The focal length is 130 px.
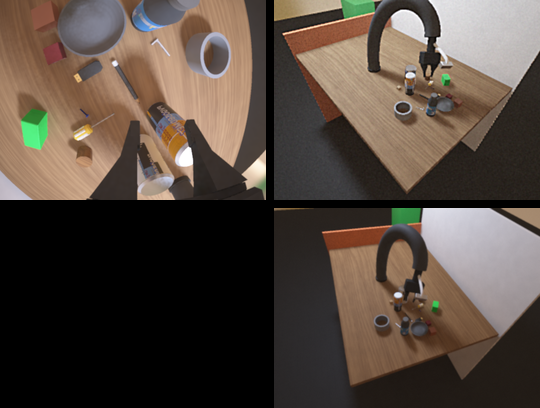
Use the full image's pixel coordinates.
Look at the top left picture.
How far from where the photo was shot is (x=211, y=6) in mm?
219

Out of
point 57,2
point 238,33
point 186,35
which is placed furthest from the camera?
point 238,33

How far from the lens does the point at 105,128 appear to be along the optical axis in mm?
269

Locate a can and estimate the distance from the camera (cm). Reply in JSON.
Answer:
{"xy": [170, 132], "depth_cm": 18.5}

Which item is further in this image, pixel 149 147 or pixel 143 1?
pixel 149 147

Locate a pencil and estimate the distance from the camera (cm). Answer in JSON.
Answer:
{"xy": [125, 80], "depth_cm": 23.4}

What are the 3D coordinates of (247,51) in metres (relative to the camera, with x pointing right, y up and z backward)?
(0.349, 0.145, -0.286)

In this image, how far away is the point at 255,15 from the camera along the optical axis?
110.5 cm

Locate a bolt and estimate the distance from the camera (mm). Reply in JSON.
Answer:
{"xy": [86, 115], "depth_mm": 244}

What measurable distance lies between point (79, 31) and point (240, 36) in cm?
40.1

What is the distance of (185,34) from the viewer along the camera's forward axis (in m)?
0.23

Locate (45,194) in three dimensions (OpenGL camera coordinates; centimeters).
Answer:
(-30.1, -32.1, -31.3)

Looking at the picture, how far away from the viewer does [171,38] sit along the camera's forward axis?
0.757ft

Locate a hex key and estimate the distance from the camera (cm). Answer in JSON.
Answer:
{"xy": [160, 45], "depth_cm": 22.8}

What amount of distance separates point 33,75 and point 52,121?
0.323ft

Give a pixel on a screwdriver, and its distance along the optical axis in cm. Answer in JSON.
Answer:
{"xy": [86, 130], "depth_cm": 24.0}

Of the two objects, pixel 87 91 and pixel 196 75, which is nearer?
pixel 87 91

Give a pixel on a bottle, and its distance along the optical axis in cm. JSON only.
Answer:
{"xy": [165, 6], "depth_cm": 10.7}

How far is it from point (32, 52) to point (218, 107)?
1.492 feet

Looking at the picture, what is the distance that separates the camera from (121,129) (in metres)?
0.28

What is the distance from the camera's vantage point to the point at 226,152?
43.8 centimetres

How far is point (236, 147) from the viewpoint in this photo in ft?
1.49

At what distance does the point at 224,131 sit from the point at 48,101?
502mm
